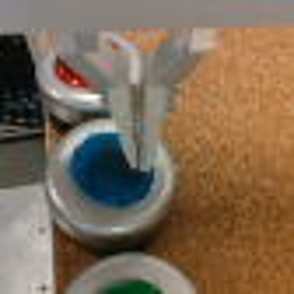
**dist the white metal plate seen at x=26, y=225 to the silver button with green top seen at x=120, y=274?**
~55.9 cm

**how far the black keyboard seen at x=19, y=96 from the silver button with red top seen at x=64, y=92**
~181.1 cm

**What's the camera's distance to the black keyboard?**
~190.1 cm

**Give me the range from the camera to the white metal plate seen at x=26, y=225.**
~66.9 cm

